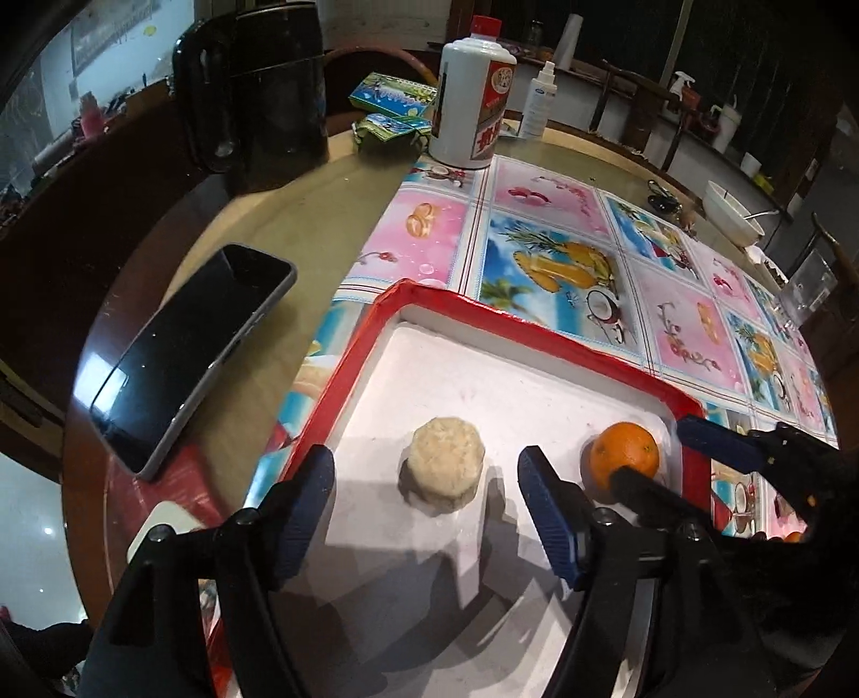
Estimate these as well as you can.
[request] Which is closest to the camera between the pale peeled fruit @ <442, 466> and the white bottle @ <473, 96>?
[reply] the pale peeled fruit
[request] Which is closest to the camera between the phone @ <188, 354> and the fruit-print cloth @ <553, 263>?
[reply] the phone
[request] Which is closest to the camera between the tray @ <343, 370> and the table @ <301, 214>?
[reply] the tray
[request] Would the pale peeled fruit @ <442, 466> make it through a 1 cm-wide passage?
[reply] nope
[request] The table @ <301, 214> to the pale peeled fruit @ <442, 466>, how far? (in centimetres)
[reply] 26.9 cm
